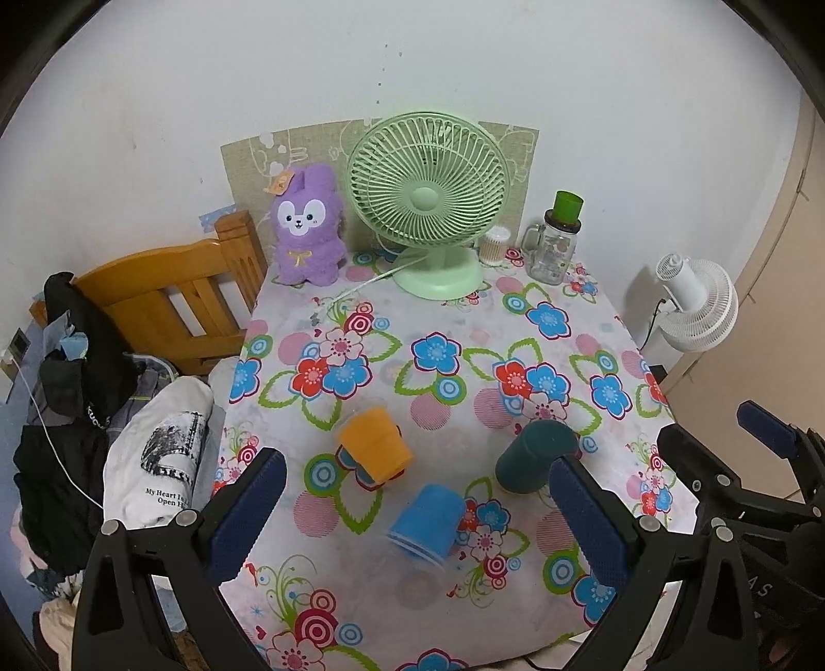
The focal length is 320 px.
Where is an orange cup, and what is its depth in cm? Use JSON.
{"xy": [375, 445], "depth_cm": 33.1}
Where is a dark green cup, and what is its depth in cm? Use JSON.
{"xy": [536, 456], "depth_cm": 27.1}
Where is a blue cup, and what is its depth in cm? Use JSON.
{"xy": [426, 520], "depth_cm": 27.7}
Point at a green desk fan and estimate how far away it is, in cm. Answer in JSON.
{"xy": [428, 196], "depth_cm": 35.3}
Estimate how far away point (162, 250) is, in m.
0.495
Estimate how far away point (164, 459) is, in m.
0.415
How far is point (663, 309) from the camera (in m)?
0.665
